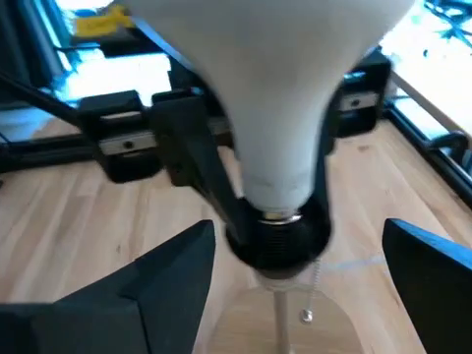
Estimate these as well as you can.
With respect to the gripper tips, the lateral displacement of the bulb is 0.4 in to the left.
